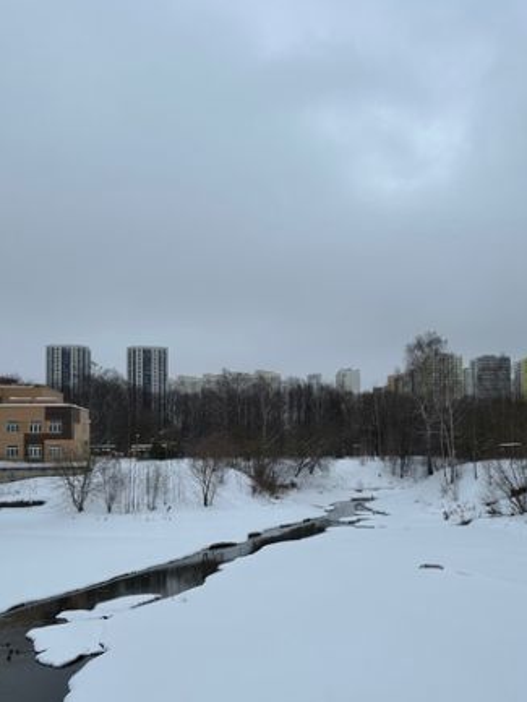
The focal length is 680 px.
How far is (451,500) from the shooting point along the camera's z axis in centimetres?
3934

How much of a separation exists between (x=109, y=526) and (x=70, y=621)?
17.7m

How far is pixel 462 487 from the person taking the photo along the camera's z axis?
134 ft

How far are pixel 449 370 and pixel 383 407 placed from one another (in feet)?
71.7

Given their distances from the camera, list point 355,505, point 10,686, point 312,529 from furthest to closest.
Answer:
point 355,505 > point 312,529 > point 10,686

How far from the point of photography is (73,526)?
33109 millimetres

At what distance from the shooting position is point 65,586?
20.0 metres

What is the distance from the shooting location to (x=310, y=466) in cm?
5585

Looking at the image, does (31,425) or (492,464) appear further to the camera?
(31,425)

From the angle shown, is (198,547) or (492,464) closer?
(198,547)

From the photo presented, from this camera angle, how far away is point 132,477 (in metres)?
40.3

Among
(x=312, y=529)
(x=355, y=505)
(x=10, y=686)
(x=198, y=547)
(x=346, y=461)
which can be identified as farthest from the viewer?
(x=346, y=461)

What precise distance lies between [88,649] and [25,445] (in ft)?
154

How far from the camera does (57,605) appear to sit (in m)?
18.0

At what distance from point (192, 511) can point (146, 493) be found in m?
3.10

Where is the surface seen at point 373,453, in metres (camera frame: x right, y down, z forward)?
(12.01, 11.26, 72.33)

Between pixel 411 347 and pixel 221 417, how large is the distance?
30.5 metres

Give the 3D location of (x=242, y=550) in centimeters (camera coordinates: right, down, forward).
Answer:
(-86, 822, 2712)

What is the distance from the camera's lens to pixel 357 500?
50649mm

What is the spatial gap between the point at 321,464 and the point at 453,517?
2400cm

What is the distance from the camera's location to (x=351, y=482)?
202 feet

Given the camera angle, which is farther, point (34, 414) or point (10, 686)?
point (34, 414)

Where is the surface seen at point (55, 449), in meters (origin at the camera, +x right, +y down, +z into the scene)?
(-17.23, 8.38, 56.33)
